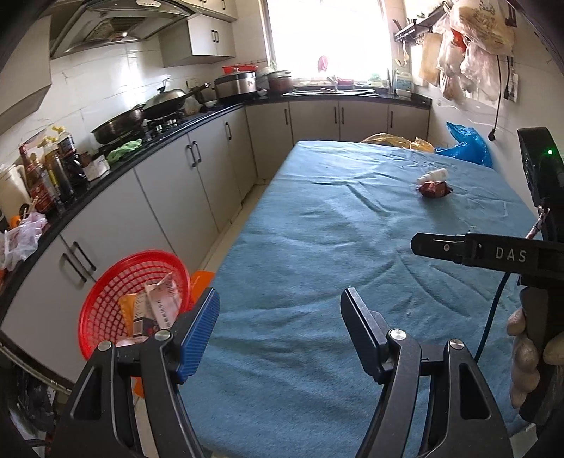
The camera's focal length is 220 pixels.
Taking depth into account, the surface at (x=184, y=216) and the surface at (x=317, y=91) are 5ft apart.
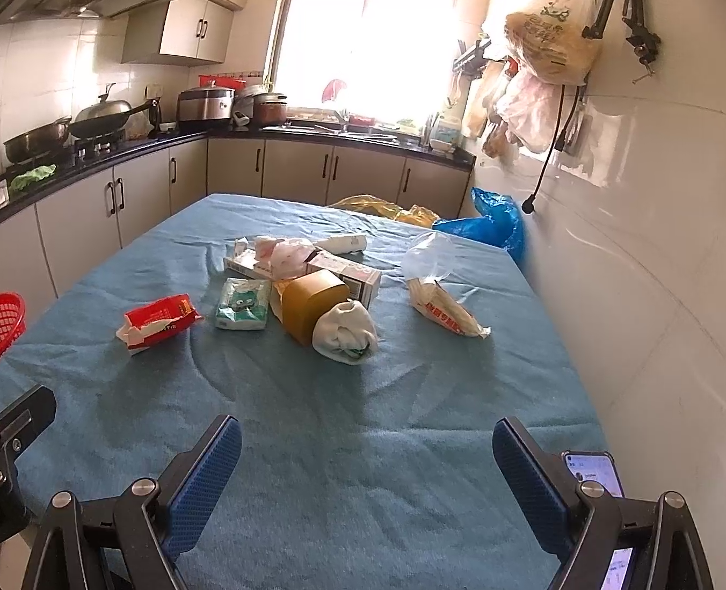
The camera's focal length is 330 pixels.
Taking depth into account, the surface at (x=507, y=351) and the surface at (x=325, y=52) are 7ft apart.
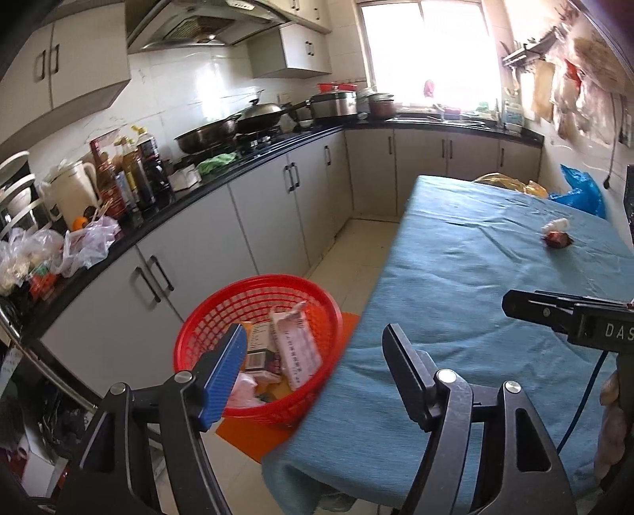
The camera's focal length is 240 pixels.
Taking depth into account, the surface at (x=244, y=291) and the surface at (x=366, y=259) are 4ft apart.
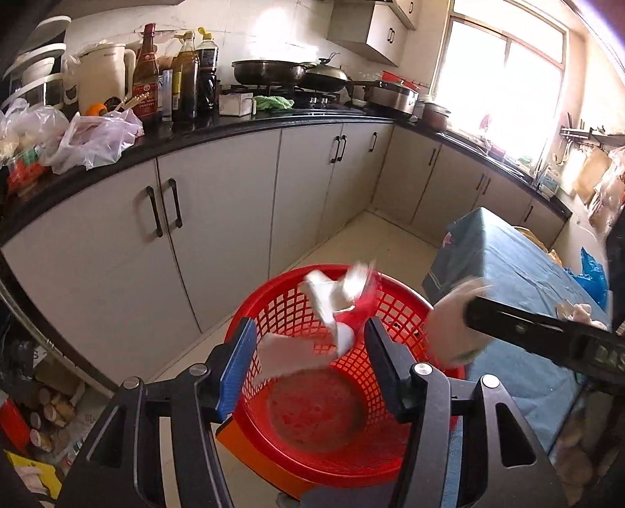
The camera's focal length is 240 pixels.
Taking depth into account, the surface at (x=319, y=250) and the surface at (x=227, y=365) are 4ft apart.
